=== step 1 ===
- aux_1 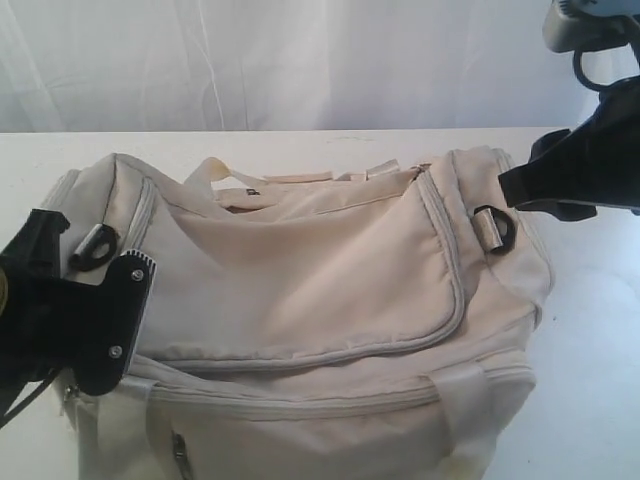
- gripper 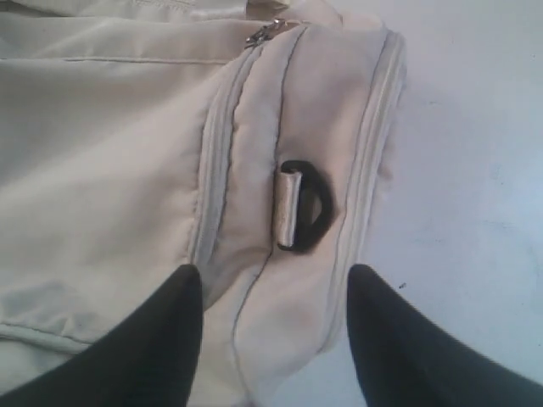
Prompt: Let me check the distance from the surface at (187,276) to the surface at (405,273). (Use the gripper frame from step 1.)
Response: 0.297m.

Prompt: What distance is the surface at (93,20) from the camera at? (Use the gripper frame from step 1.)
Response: 0.350m.

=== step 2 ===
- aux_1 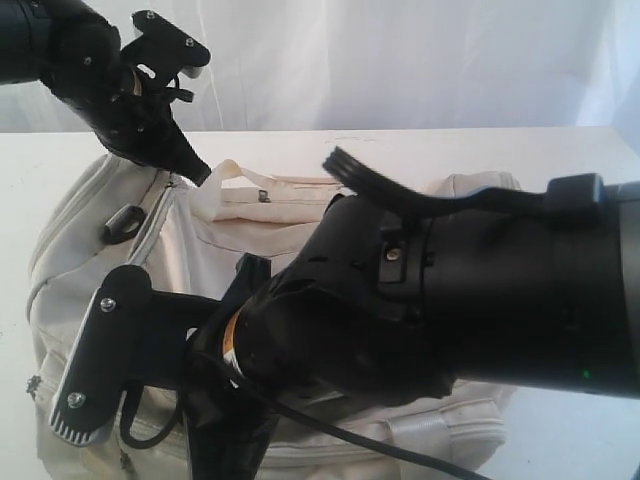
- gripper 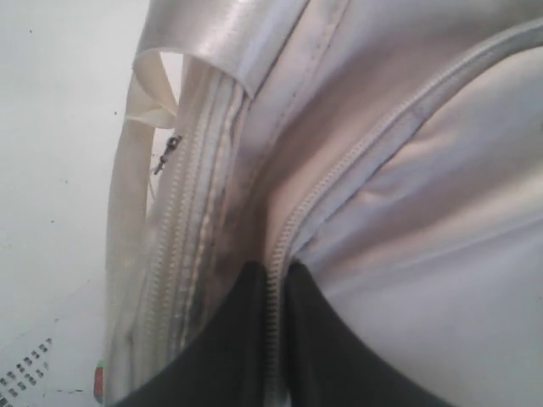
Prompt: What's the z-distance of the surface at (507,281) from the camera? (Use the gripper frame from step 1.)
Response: 0.366m.

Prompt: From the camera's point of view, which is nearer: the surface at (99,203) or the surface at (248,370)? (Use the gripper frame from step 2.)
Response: The surface at (248,370).

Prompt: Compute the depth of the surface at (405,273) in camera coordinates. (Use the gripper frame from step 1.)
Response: 0.366m.

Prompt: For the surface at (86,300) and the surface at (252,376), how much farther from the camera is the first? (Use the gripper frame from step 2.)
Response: 0.153m.

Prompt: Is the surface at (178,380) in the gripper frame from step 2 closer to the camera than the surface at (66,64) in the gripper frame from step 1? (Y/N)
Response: Y.

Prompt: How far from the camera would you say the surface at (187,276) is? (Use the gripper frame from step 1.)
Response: 0.108m.

